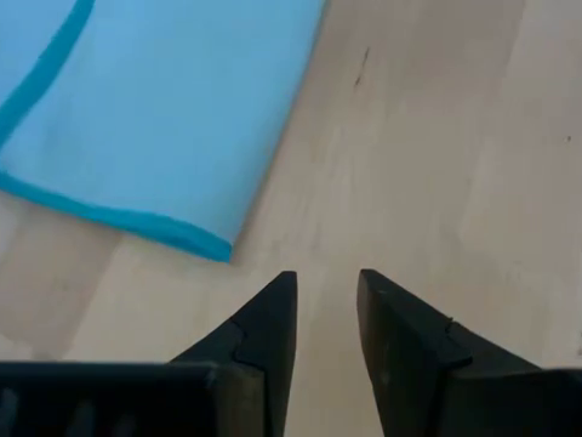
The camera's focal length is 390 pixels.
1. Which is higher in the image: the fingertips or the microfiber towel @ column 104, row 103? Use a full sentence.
The microfiber towel @ column 104, row 103 is higher in the image.
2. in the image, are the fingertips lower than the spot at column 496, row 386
No.
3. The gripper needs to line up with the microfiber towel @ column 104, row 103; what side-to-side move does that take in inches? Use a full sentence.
The TCP must translate sideways to align with the microfiber towel, by 4.1 inches to the left.
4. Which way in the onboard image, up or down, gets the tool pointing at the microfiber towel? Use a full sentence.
Seen from the hand camera, aiming at the microfiber towel calls for a shift up.
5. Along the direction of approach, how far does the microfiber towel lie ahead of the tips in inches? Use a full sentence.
The approach-axis offset between the TCP and the microfiber towel is 4.2 inches.
